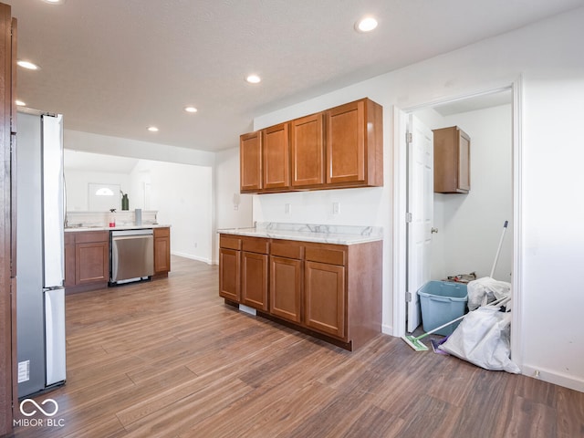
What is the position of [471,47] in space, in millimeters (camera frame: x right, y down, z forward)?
(1370, -1307, 2297)

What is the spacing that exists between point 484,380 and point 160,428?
206 centimetres

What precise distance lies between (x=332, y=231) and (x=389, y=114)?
1262 millimetres

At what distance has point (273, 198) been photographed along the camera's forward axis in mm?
3809

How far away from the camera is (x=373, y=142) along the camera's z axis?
2.69 metres

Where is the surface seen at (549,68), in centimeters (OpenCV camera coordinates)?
(170, -99, 199)

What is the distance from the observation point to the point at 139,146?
5.39m

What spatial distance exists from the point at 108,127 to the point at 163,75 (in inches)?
90.9

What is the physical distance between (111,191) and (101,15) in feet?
33.1

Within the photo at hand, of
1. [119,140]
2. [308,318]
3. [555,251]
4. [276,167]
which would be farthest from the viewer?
[119,140]

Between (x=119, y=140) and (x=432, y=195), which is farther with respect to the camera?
(x=119, y=140)

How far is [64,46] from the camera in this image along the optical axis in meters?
2.29

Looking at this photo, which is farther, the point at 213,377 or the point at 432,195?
the point at 432,195

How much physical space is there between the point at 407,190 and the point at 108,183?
424 inches

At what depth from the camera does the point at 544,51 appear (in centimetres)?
201

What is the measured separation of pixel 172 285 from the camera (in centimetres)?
477

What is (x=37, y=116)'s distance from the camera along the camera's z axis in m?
1.84

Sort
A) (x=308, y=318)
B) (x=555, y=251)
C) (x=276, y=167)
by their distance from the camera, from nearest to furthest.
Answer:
(x=555, y=251) → (x=308, y=318) → (x=276, y=167)

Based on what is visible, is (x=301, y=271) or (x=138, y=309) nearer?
(x=301, y=271)

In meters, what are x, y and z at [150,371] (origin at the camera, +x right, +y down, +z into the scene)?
(-1.03, 1.11, 2.17)

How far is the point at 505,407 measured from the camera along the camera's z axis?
1.76 meters

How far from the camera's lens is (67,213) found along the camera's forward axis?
4805 mm

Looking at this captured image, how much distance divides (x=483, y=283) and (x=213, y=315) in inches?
108
